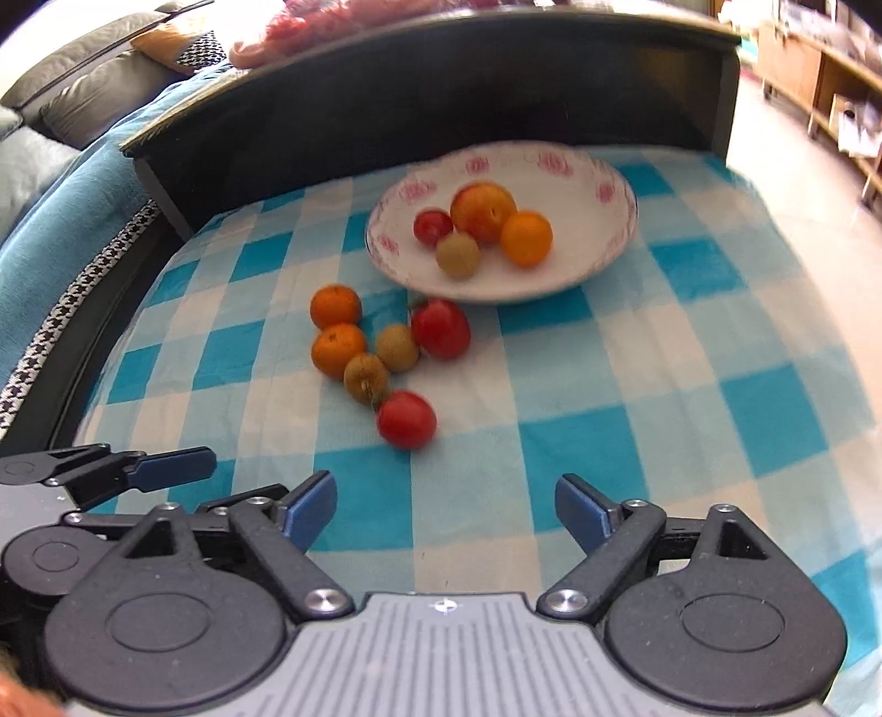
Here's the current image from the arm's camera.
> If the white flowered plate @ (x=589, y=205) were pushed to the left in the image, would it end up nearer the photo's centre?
Yes.
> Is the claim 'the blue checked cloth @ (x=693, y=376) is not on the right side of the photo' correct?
No.
